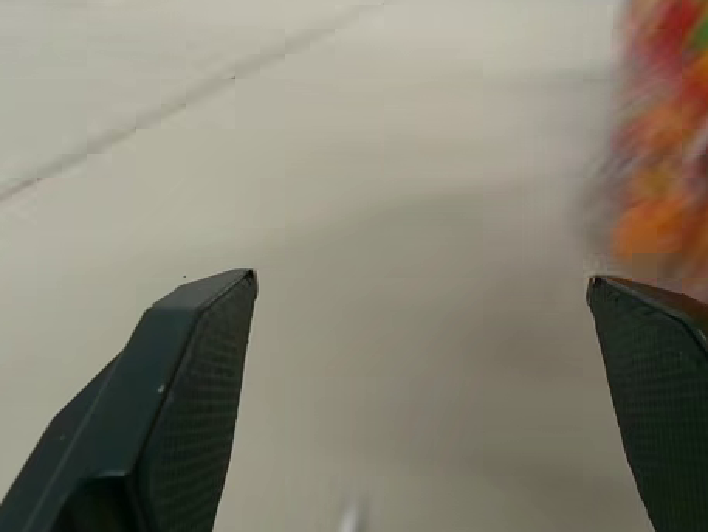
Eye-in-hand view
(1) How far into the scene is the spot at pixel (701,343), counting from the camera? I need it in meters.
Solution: Approximately 0.069 meters
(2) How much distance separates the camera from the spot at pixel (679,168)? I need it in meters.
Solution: Approximately 0.168 meters
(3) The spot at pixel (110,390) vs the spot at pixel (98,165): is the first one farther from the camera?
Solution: No
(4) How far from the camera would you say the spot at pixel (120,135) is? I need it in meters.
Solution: Approximately 0.265 meters
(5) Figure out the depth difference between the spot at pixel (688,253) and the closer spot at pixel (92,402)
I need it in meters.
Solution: Approximately 0.115 meters
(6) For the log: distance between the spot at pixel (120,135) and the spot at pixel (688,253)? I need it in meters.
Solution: Approximately 0.225 meters
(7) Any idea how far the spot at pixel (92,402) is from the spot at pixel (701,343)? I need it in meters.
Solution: Approximately 0.068 meters
